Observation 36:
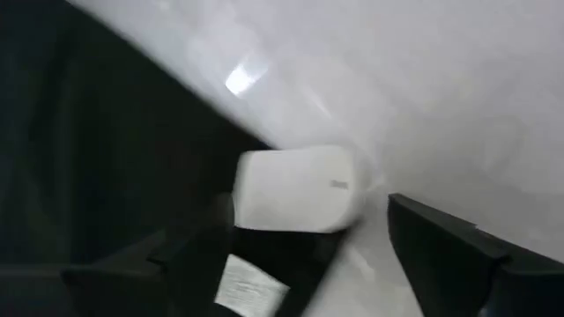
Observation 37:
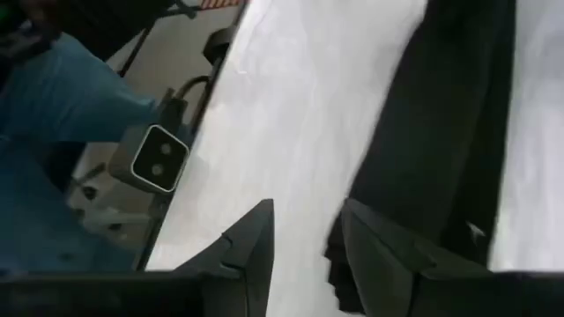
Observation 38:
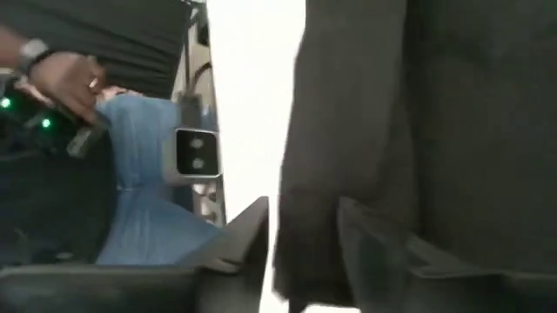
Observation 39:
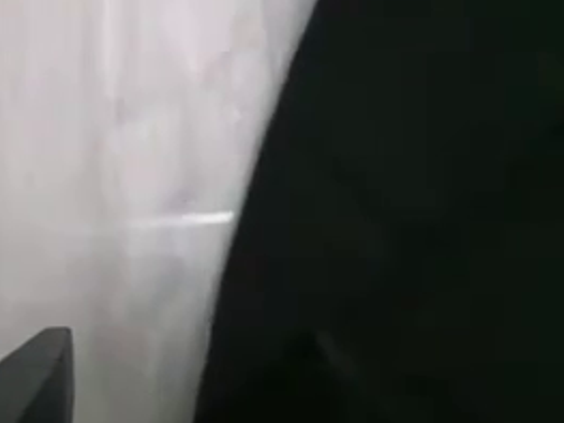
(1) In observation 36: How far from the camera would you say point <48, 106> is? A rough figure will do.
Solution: 8 inches
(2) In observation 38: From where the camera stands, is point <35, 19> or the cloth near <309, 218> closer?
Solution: The cloth near <309, 218>
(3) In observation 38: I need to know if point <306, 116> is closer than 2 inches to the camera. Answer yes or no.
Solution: No
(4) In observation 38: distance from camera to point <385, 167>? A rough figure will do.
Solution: 5 inches
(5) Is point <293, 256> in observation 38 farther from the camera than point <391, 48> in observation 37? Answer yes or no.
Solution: No
